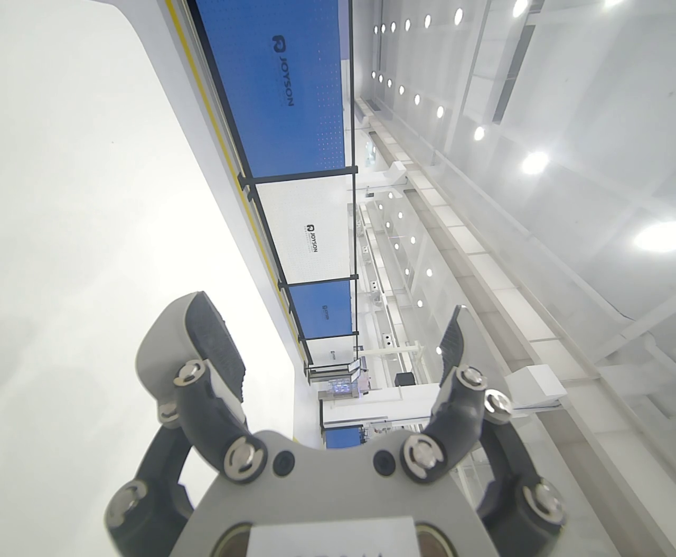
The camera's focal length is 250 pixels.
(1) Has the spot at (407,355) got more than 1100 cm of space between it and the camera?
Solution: no
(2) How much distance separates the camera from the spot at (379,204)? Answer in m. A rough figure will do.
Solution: 6.46 m
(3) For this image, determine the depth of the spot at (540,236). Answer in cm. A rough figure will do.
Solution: 306 cm
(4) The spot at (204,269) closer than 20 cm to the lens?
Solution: no
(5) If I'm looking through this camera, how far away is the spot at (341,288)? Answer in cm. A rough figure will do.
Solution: 284 cm
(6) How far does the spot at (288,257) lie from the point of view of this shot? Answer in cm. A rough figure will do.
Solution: 257 cm
